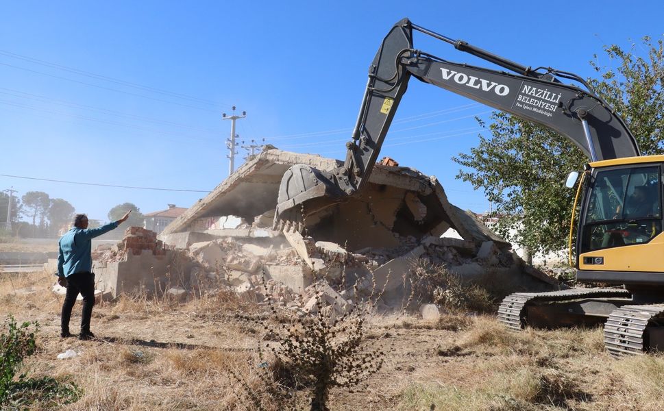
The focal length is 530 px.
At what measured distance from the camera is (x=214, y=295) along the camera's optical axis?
8.60 m

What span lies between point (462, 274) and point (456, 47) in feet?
14.9

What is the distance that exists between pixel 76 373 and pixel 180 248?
238 inches

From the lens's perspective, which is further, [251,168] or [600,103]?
[251,168]

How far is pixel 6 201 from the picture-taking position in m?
57.6

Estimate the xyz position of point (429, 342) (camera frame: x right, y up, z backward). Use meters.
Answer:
(1.24, -1.74, -6.70)

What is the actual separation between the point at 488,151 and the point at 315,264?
223 inches

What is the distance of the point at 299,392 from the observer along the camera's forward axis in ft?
13.9

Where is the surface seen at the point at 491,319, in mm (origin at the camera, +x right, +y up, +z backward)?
(2497, -1784, -8242)

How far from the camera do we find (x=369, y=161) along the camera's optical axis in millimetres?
9000

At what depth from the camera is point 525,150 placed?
1171cm

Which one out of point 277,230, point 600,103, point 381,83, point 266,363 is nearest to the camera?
point 266,363

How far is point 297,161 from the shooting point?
1138 centimetres

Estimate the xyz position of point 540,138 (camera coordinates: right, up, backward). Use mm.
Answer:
(4576, 1463, -11539)

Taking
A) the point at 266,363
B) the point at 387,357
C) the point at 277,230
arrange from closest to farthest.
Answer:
the point at 266,363
the point at 387,357
the point at 277,230

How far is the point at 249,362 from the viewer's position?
4.81 m

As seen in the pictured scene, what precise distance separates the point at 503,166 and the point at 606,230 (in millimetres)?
5838

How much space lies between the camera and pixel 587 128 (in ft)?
22.2

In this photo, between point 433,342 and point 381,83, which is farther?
point 381,83

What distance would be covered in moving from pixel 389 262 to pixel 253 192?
233 inches

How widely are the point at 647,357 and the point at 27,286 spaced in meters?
11.1

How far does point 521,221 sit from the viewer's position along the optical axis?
12.0 meters

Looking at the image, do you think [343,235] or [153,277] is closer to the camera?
[153,277]
